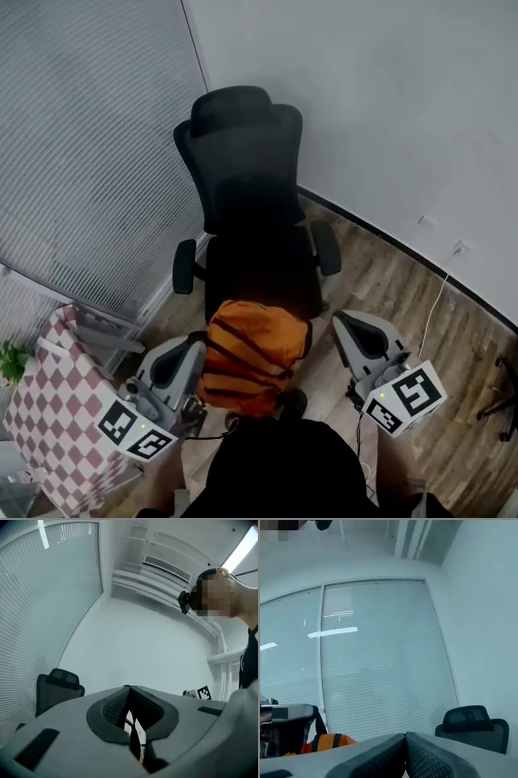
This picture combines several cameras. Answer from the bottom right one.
1. The surface at column 424, row 640 — depth? Roughly is fine. Answer in a sentence.
The camera is 1.1 m from the surface at column 424, row 640.
2. The surface at column 432, row 611 — depth? Roughly is fine. Answer in a sentence.
The camera is 1.3 m from the surface at column 432, row 611.
3. The surface at column 373, row 606 — depth? Roughly is fine. Answer in a sentence.
The camera is 1.2 m from the surface at column 373, row 606.
4. The surface at column 431, row 594 — depth? Roughly is fine. Answer in a sentence.
The camera is 1.3 m from the surface at column 431, row 594.
5. The surface at column 490, row 702 — depth? Roughly is fine. Answer in a sentence.
The camera is 0.8 m from the surface at column 490, row 702.
6. The surface at column 389, row 638 — depth? Roughly is fine. Answer in a sentence.
The camera is 1.1 m from the surface at column 389, row 638.
7. Looking at this photo, what's the depth of the surface at column 376, row 564? Roughly is fine. Tell me briefly.
Somewhere near 1.5 m.
